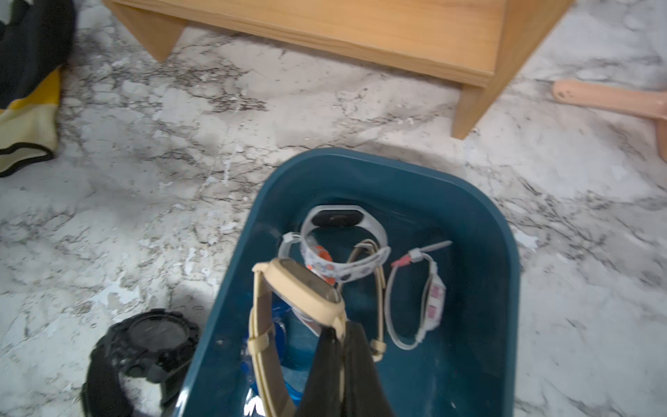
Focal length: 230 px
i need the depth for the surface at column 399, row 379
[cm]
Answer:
17.5
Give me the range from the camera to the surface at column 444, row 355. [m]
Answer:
0.175
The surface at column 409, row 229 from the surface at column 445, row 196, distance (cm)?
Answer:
5.0
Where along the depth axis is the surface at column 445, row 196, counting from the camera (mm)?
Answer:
160
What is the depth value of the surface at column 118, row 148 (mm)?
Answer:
251
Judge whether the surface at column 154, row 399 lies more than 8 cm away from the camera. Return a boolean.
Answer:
true
